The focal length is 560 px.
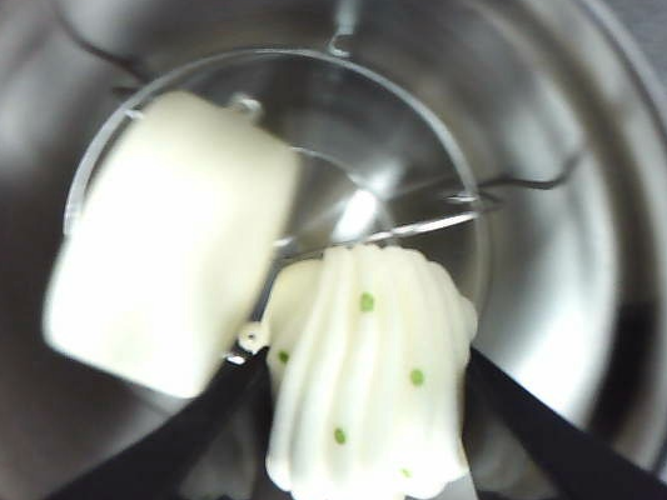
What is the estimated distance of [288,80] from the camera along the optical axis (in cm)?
19.9

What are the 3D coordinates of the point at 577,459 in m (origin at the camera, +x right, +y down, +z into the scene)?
(0.033, 0.029, 0.077)

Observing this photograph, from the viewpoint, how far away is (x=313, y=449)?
10.4 centimetres

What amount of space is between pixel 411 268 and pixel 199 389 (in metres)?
0.051

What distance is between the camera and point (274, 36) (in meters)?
0.189

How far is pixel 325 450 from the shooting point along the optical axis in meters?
0.105

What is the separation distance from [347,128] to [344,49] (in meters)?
0.031

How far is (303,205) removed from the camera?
21.4 centimetres

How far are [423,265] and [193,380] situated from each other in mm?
54

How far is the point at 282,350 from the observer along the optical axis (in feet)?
0.360

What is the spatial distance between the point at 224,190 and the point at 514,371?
16.2 centimetres

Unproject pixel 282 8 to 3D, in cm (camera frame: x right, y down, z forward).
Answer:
(-1.7, -8.0, 18.5)

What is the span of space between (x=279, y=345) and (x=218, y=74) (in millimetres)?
119

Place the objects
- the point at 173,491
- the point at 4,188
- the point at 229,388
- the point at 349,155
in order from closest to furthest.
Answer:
the point at 173,491, the point at 229,388, the point at 4,188, the point at 349,155

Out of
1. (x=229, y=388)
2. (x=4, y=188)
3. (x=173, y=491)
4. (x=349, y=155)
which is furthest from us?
(x=349, y=155)

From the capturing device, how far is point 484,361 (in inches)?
4.39

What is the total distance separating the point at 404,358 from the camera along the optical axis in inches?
4.16

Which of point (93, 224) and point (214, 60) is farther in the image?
point (214, 60)

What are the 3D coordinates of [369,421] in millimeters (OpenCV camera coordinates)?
(7, 31, 103)

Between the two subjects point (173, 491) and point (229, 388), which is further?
point (229, 388)

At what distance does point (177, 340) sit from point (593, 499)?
81mm

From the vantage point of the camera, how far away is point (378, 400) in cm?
10.4
